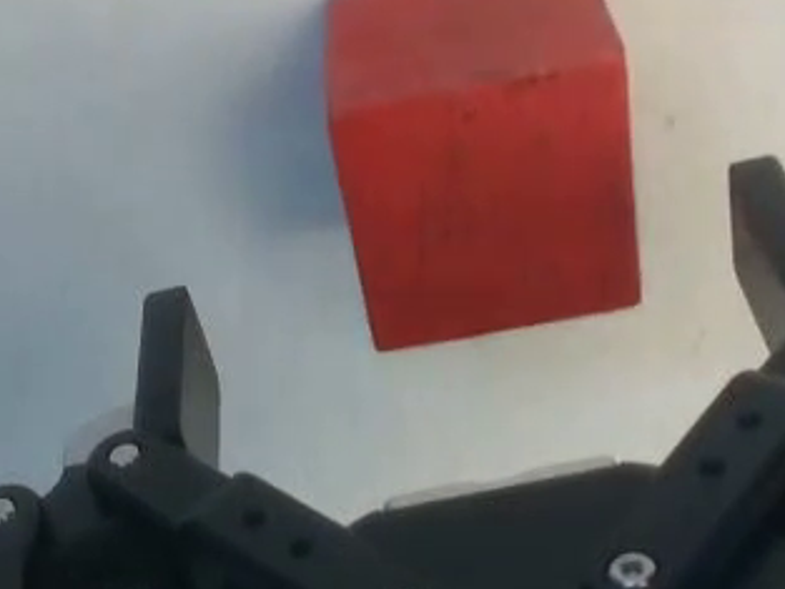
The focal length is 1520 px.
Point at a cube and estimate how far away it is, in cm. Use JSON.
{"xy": [480, 139], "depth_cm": 24.8}
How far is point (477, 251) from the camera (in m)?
0.263
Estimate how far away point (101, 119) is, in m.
0.306
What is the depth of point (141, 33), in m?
0.295
